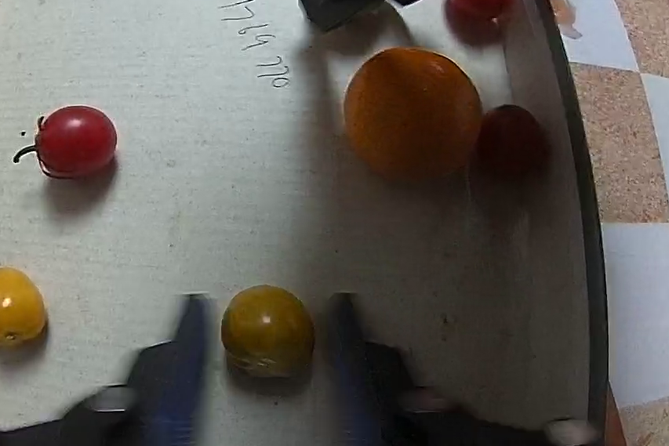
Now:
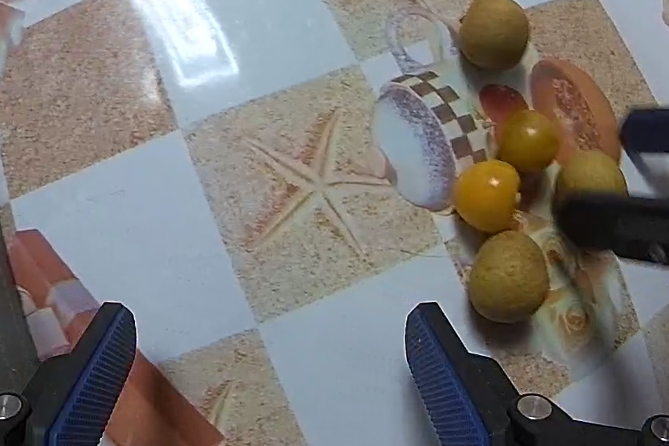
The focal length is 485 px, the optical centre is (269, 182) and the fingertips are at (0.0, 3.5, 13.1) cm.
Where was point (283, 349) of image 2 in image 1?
out of view
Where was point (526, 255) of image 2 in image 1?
out of view
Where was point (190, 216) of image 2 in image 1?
[667, 295]
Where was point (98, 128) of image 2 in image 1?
[622, 192]
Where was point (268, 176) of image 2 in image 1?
out of view
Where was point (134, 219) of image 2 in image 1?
[638, 283]
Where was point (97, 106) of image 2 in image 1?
[622, 172]
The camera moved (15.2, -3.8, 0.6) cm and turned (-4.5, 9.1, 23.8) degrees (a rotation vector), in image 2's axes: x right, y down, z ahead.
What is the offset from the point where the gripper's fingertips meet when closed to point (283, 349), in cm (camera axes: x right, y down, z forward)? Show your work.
In image 1: out of view, so can't triangulate
Estimated depth ≈ 13.8 cm
Right of the camera = (x - centre x) × depth / focal length = (283 - 269) × 13.8 / 485 = 0.4 cm
Down from the camera = (y - centre y) × depth / focal length = (349 - 182) × 13.8 / 485 = 4.8 cm
From the fingertips = (right, down, depth) - fingertips = (0.4, 4.8, 13.8) - (0.0, 3.5, 13.1) = (0.4, 1.3, 0.7) cm
Between the fingers? maybe
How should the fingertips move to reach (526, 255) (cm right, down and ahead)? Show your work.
In image 1: out of view, so can't triangulate
Estimated depth ≈ 12.3 cm
Right of the camera ≈ 7.3 cm
Down from the camera ≈ 2.1 cm
From the fingertips = (right, down, depth) - fingertips = (7.3, 2.1, 12.3) - (0.0, 3.5, 13.1) = (7.3, -1.4, -0.8) cm
Between the fingers? no
